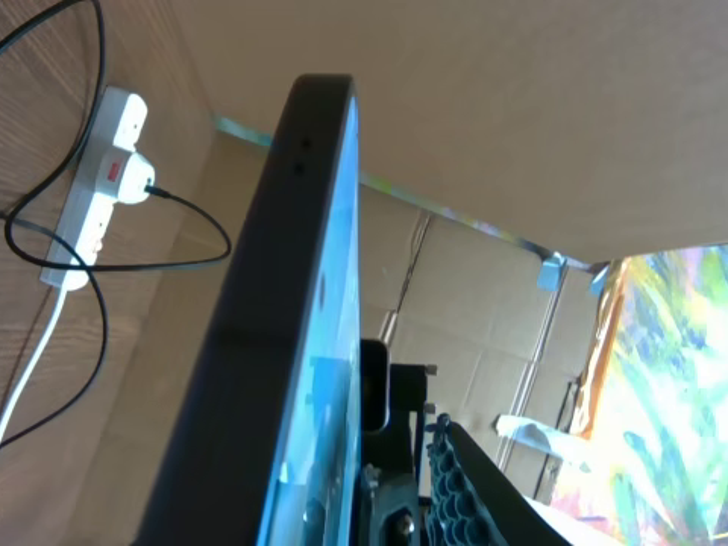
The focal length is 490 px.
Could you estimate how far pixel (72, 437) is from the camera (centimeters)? 70.9 cm, roughly.
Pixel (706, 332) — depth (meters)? That's 1.084 m.
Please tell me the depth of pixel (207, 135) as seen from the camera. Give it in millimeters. Maybe 867 mm.
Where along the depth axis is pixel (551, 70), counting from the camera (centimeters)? 44.3 cm, roughly.
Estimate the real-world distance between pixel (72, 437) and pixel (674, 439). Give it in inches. Somewhere around 44.9 in.
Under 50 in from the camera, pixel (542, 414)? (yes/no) yes
